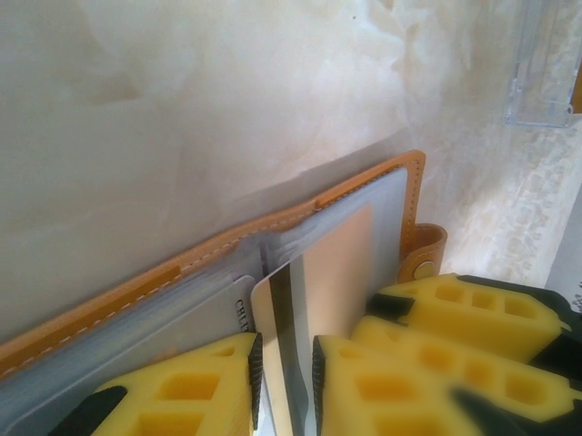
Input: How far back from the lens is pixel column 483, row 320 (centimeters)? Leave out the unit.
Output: 12.6
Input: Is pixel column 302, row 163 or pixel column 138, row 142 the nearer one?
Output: pixel column 138, row 142
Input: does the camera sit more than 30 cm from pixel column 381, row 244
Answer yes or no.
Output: no
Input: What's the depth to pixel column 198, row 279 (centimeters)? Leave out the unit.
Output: 8.4
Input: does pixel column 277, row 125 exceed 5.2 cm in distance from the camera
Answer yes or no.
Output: yes
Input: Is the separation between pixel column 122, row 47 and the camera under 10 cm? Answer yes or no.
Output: yes
